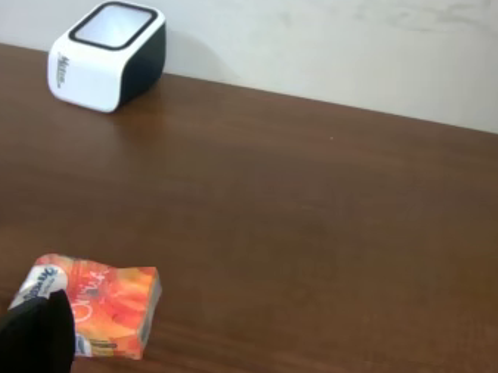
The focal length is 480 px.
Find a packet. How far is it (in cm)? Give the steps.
Location: (114, 294)
Edge pixels: (78, 354), (90, 262)
Apparent size = √((90 - 78)² + (354 - 262)²) = 93 px
True size ≈ 5.3 cm
Depth = focal length × true size / apparent size = 480 × 5.3 / 93 = 27.4 cm
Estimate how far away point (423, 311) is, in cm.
33.3
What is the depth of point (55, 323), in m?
0.095
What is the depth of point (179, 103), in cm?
56.3
